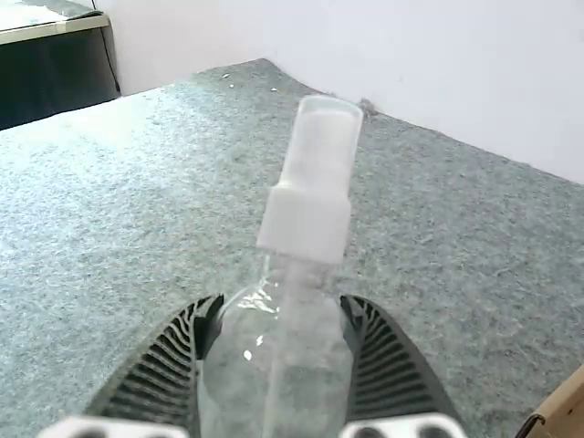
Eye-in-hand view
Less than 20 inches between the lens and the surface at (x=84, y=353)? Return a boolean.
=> true
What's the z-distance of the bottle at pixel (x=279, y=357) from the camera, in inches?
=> 4.5
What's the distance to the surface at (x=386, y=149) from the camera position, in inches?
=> 18.4
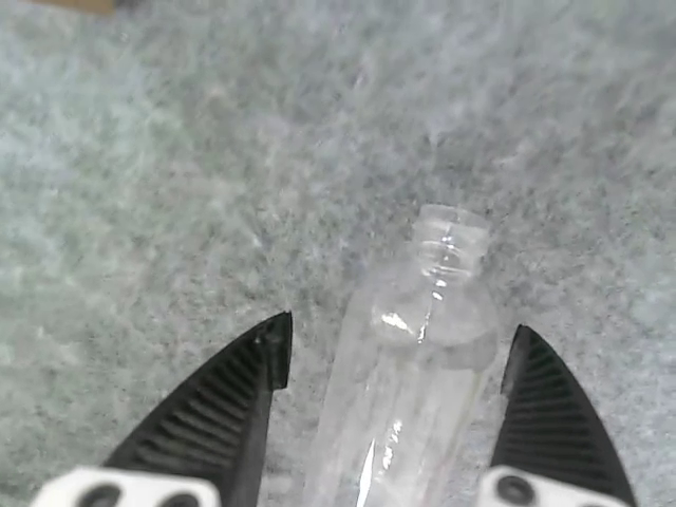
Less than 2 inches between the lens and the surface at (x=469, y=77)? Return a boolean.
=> false
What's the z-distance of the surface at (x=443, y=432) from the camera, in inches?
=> 6.9
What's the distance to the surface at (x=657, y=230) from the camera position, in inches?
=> 5.9
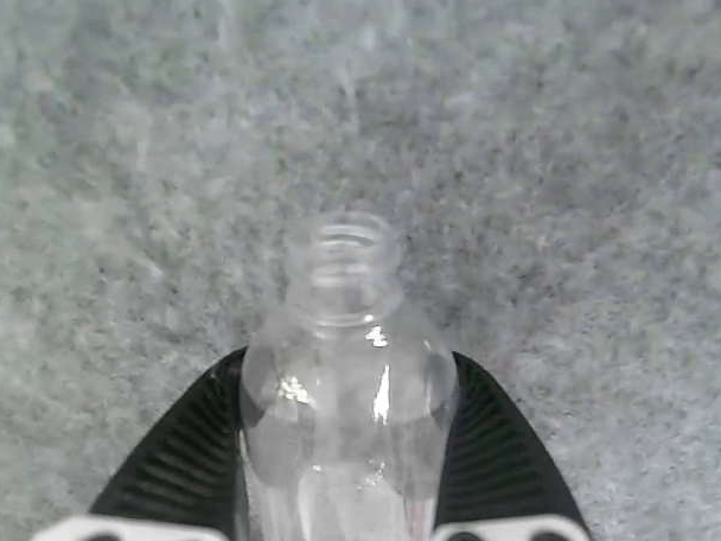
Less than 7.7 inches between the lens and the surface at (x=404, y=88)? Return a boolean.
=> true
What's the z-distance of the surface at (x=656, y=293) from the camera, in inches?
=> 4.9
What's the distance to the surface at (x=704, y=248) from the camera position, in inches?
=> 4.7
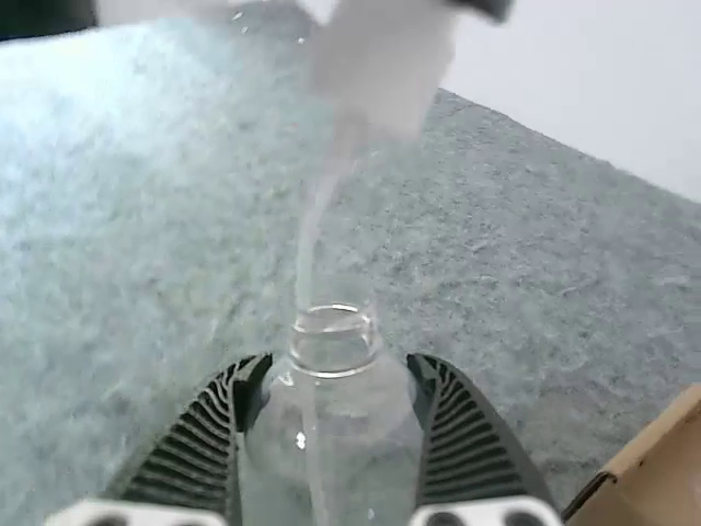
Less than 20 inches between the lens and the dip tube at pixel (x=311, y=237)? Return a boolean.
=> true
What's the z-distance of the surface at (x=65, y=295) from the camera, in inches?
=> 9.4
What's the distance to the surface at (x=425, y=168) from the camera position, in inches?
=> 13.3
